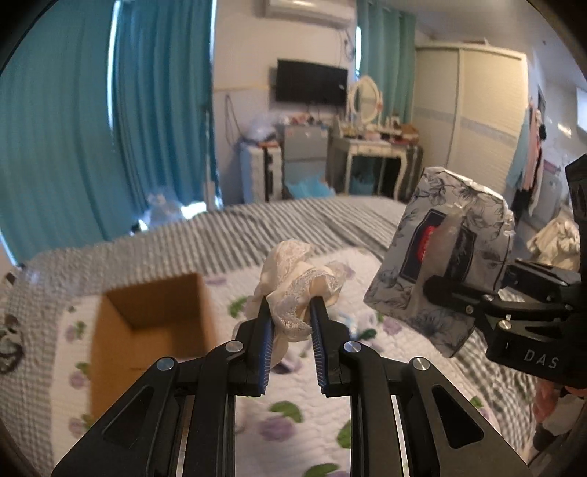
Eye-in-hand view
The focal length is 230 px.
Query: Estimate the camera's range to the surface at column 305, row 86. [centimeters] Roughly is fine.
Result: 170 cm from the camera.
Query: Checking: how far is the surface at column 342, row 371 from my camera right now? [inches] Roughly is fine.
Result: About 3 in.
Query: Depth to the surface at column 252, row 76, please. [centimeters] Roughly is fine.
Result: I'd estimate 156 cm.
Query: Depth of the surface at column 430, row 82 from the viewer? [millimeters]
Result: Close to 1698 mm.
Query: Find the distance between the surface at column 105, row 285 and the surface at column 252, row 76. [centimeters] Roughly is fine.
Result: I'd say 198 cm.
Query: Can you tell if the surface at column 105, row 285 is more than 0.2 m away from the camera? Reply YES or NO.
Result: YES
